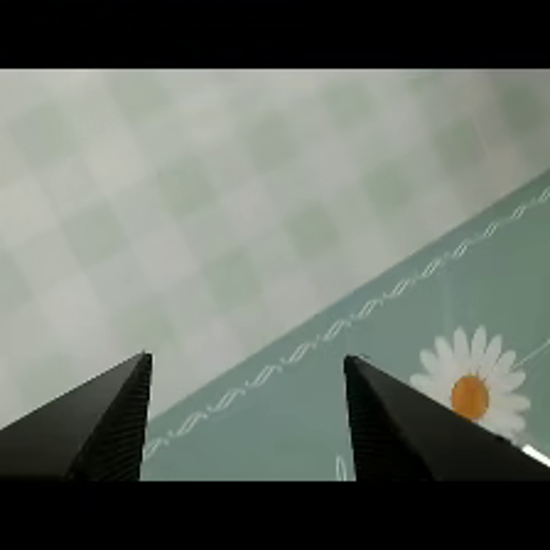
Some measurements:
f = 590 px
(1) Can you tell if point x=322, y=168 is more than 0.2 m away from the camera?
Solution: yep
(2) Does the gap between the lens and point x=416, y=254 exceed 1 m?
Solution: nope
(3) What's the depth of point x=465, y=315 in this frame?
Solution: 0.511 m or so.
(4) At what distance from the camera does point x=180, y=187 appear?
Solution: 0.448 m.
